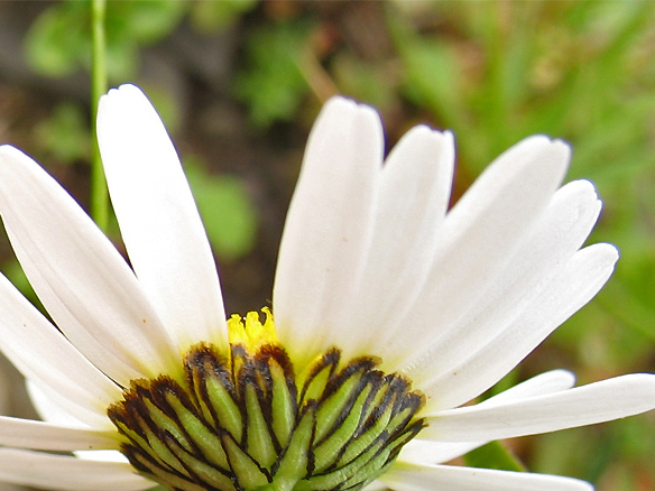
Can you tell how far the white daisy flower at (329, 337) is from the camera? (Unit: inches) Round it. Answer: It's roughly 3 in from the lens.
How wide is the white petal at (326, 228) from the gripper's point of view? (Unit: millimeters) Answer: Around 4 mm, I'd say.
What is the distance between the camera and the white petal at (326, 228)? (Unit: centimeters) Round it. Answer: Somewhere near 7 cm.
